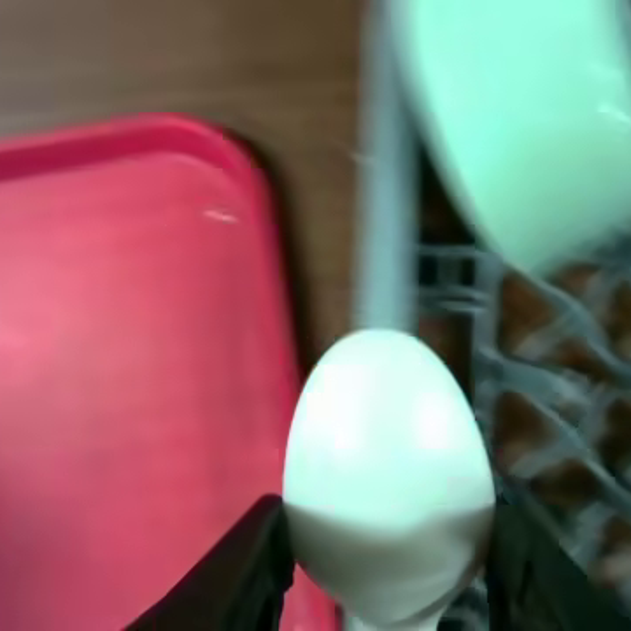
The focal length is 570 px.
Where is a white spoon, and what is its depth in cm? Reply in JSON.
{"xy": [388, 496], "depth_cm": 9.0}
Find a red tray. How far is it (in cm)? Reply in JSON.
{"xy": [65, 370], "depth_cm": 26.6}
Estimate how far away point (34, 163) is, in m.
0.262
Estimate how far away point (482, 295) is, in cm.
25.9
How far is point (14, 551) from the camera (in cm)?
26.3
